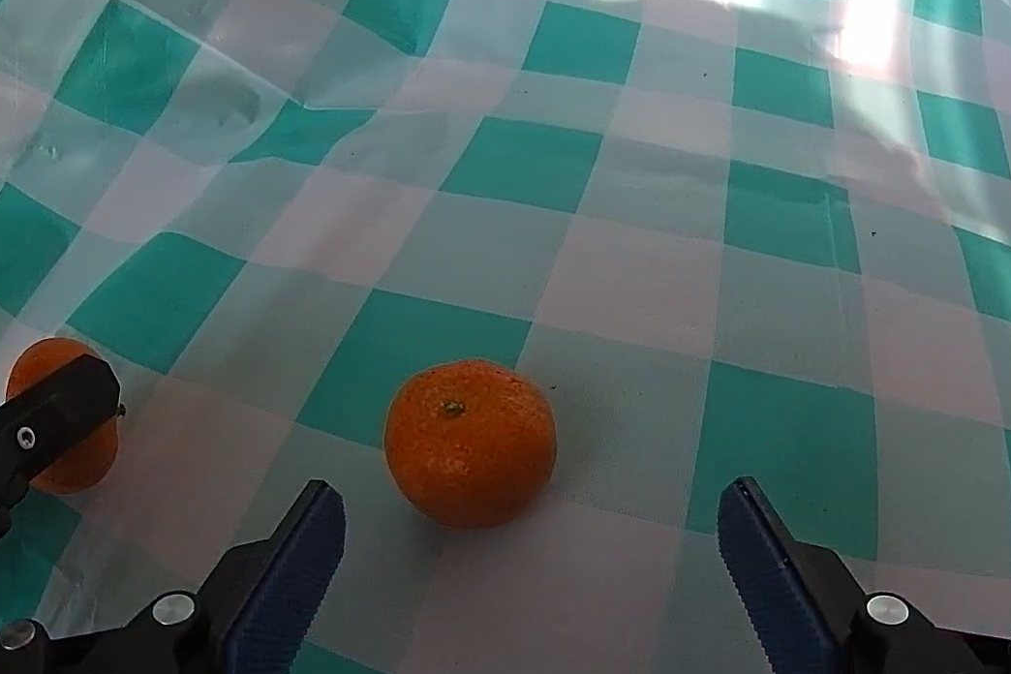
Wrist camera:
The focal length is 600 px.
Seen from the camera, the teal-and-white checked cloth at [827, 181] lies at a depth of 240 mm.
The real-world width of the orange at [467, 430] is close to 39 mm.
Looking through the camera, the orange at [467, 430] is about 128 mm away.
